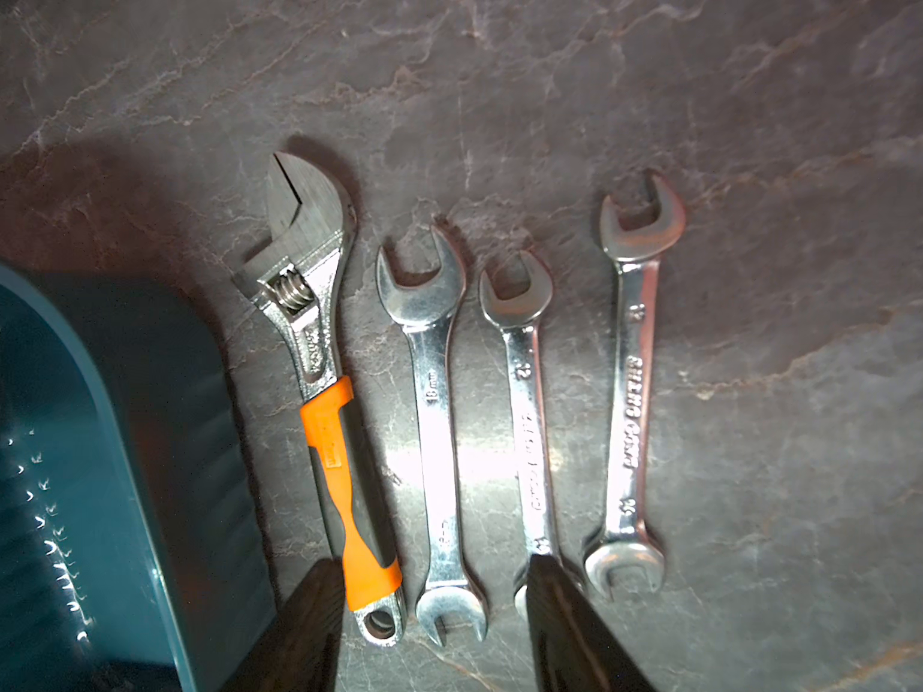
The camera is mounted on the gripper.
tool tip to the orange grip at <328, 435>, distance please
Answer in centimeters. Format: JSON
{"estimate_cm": 8.5}
